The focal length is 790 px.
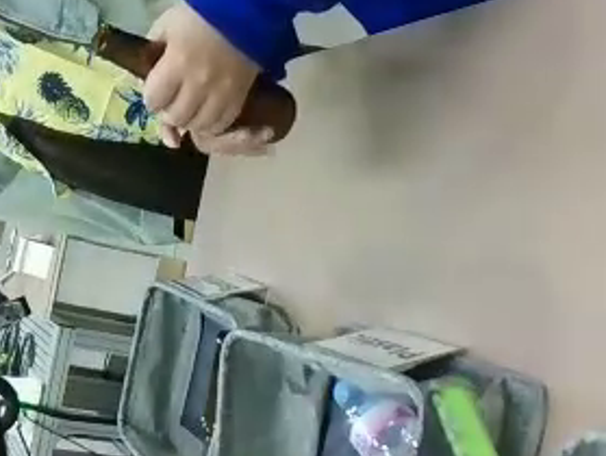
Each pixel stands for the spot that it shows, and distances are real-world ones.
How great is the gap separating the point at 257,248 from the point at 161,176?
36.2 centimetres

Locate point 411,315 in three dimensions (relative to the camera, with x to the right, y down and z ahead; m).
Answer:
(0.096, 0.077, 0.679)

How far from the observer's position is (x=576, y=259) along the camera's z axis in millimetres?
533

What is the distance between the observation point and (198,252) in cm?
111.1

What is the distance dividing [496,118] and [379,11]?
0.227 metres

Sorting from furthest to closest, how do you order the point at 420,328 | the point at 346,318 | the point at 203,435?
the point at 203,435 > the point at 346,318 > the point at 420,328

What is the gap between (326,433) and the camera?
2.421 feet

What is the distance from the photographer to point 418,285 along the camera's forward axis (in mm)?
684

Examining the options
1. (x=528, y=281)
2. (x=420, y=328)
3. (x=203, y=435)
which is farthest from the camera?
(x=203, y=435)

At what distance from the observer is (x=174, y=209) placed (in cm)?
129.8

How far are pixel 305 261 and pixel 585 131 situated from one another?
385 mm

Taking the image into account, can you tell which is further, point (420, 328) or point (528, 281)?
point (420, 328)

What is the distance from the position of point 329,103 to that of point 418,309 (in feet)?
0.997

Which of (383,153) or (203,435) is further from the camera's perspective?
(203,435)

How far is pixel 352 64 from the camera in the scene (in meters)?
0.849

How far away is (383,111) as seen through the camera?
2.566ft

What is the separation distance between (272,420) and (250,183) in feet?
1.196

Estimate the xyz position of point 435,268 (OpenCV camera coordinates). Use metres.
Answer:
(0.114, 0.035, 0.667)

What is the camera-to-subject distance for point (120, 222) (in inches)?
53.30

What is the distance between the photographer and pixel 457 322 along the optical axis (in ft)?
2.061

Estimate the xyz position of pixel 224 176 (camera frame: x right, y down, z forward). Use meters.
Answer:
(-0.109, -0.072, 1.096)

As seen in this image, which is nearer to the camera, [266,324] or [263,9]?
[263,9]

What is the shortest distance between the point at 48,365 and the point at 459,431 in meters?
2.330
